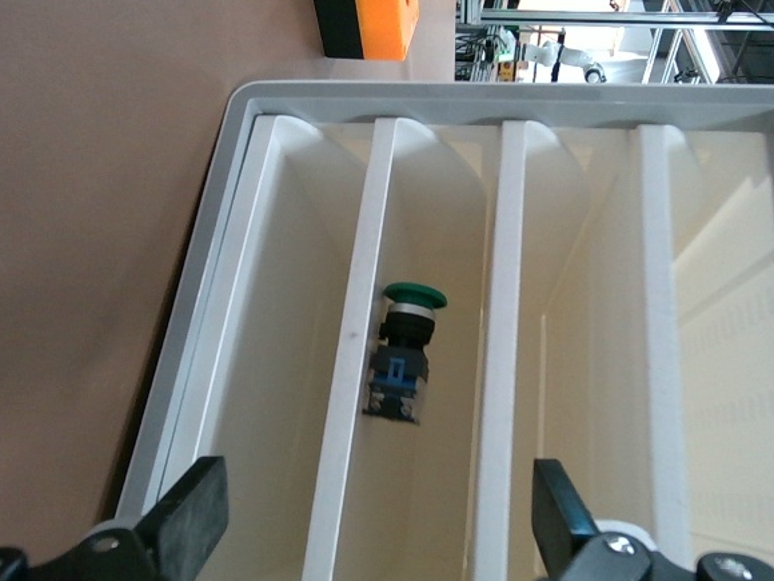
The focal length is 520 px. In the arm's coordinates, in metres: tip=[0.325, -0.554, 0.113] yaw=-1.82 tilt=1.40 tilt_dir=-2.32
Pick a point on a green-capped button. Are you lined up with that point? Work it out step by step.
Green-capped button: at (406, 353)
Going straight down, the gripper lands at: (49, 433)
Gap right in the picture ≈ 0.121 m
Gap up in the picture ≈ -0.048 m (measured parallel to the ground, though from here the point appears above the landing spot)
Picture right, in the arm's axes = (cos(yaw), sin(yaw)) = (cos(-1.82), sin(-1.82)) = (-0.247, -0.969)
Picture up, in the arm's axes = (-sin(yaw), cos(yaw)) = (0.969, -0.247)
Move = gap right · picture right + gap up · picture up = 0.121 · (-0.247, -0.969) + (-0.048) · (0.969, -0.247) = (-0.076, -0.105) m
Target = tip + move = (0.325, -0.554) + (-0.076, -0.105) = (0.249, -0.659) m
Distance to move = √((-0.076)² + (-0.105)²) = 0.130 m
Lined up (within 0.02 m)? 0.130 ≥ 0.02, so no
